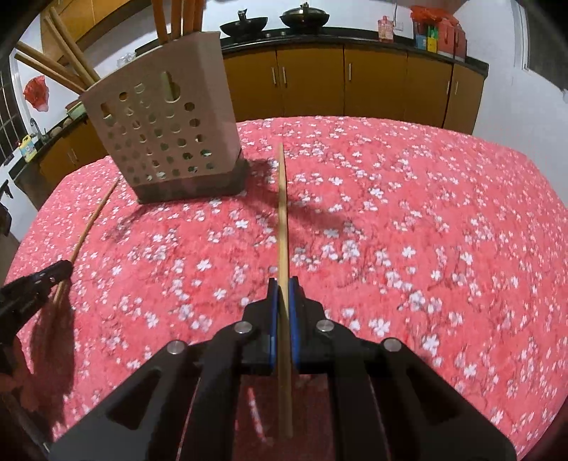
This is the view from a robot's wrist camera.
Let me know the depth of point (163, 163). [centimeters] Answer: It's roughly 16.9 centimeters from the lens.
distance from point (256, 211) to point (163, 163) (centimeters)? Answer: Around 9.8 centimeters.
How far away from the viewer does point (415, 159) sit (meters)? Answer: Its depth is about 0.212 meters.
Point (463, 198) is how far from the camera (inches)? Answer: Around 6.5 inches.
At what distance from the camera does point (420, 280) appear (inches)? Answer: 4.8 inches from the camera.
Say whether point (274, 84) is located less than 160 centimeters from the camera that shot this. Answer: yes
